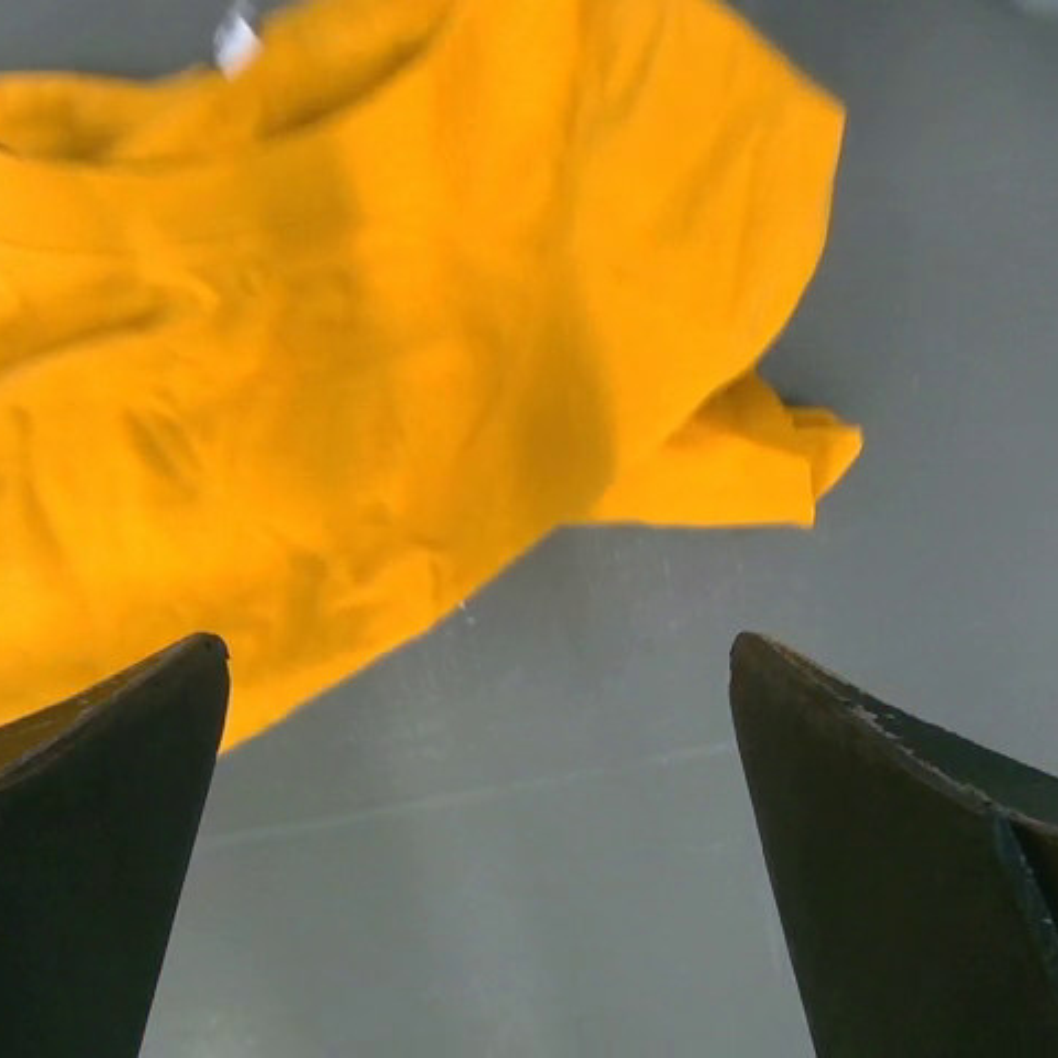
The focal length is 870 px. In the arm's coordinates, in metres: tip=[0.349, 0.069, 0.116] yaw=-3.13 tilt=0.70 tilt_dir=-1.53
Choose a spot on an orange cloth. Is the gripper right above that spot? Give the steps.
Orange cloth: pixel (250, 358)
Spot straight below the gripper: (484, 579)
Gap right in the image: about -0.060 m
Gap up in the image: about 0.052 m
Image right, in the arm's axes = (cos(yaw), sin(yaw)) = (cos(-3.13), sin(-3.13)) = (-1.000, -0.012)
Image up, in the arm's axes = (-sin(yaw), cos(yaw)) = (0.012, -1.000)
Move = gap right * image right + gap up * image up = -0.060 * (-1.000, -0.012) + 0.052 * (0.012, -1.000) = (0.061, -0.051) m
New position = tip + move = (0.349, 0.069) + (0.061, -0.051) = (0.410, 0.018) m
Distance to move = sqrt(0.061^2 + (-0.051)^2) = 0.080 m
Lined up (within 0.02 m)? 0.080 >= 0.02, so no
